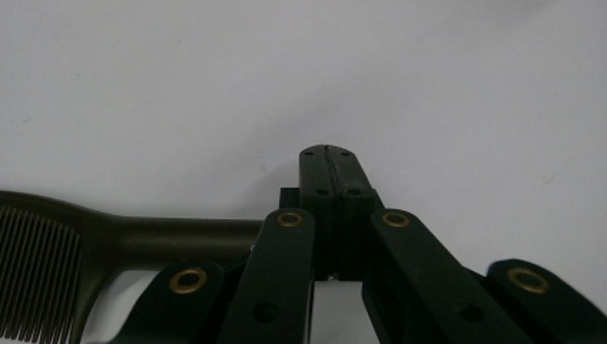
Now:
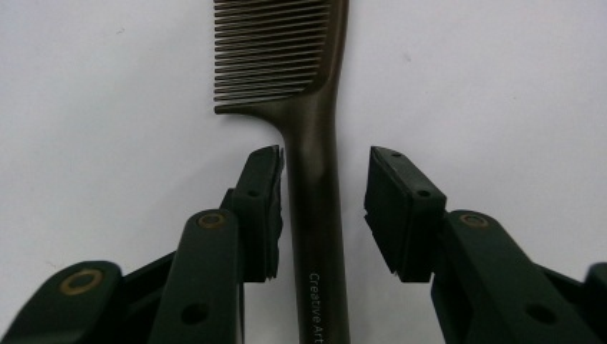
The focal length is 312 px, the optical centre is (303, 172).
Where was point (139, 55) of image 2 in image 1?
[32, 142]
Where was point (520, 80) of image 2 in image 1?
hidden
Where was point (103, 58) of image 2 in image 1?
[0, 141]
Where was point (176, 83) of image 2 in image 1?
[53, 169]
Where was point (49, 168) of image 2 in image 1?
out of view
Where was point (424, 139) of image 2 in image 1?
hidden
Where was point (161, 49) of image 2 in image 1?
[52, 139]
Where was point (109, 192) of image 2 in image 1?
out of view
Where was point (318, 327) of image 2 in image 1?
out of view
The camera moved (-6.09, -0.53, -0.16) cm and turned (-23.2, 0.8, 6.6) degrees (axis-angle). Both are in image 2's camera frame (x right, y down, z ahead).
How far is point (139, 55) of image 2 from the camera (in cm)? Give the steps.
Match in image 1: (32, 142)
Lens distortion: small
Corrected for the turn = (32, 142) rotated by (23.2, -0.8, -6.6) degrees = (-16, 39)
Parallax in x = -16 - 139 = -155 px
Pixels from centre = -16 - 303 = -319 px
Depth = (focal length * move right - pixels from centre * move ahead) / parallax = (312 * (-6.09) - (-319) * (-0.16)) / (-155) = (-1900.08 - 51.04) / (-155) = -1951.12 / (-155) = 12.6 cm
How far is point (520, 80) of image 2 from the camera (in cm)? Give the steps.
Match in image 1: hidden, so can't triangulate
Depth ≈ 11.7 cm
